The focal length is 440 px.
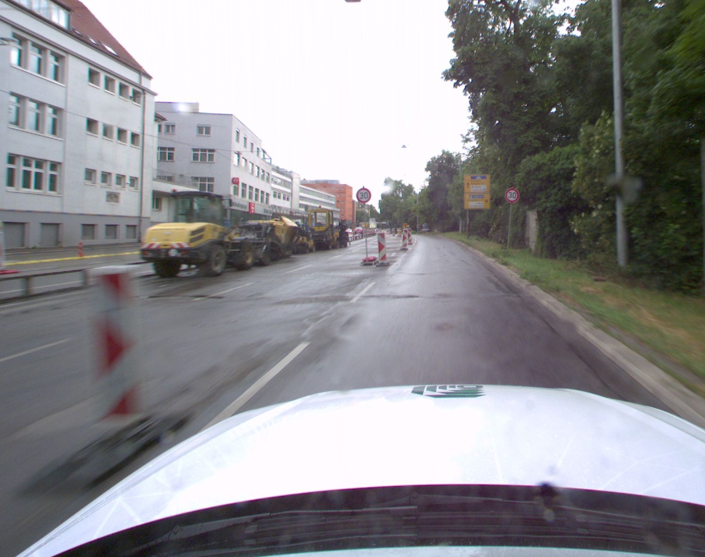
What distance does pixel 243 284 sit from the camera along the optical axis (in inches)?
481

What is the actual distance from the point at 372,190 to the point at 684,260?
10.8m

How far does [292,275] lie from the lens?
1427 centimetres

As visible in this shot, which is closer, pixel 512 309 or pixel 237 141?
pixel 512 309

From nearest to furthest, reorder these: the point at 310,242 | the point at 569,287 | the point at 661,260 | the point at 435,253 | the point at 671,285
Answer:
the point at 569,287 < the point at 671,285 < the point at 661,260 < the point at 435,253 < the point at 310,242

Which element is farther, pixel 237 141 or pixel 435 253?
pixel 237 141

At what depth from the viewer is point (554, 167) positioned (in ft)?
49.7

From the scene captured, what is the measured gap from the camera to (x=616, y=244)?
12037 millimetres

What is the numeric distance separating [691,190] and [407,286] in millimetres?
9147

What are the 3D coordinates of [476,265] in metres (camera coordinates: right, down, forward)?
(4.46, -0.42, 15.03)

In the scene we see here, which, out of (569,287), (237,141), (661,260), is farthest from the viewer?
(237,141)

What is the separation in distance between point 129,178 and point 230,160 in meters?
23.0

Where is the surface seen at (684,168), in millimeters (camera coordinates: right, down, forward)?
(9594, -3032, 10710)

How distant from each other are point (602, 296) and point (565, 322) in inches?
103

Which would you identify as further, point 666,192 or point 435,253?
point 435,253

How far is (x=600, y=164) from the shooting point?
12.2m

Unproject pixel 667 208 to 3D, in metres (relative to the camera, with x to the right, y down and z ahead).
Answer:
(9.24, -1.92, 11.12)

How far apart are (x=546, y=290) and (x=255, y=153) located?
7376cm

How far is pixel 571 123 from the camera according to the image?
19.8 metres

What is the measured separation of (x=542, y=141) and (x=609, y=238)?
50.3 feet

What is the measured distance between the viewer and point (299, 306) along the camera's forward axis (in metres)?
8.77

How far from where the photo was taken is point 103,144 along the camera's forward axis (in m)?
37.7

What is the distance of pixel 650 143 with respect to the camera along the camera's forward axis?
1138 centimetres
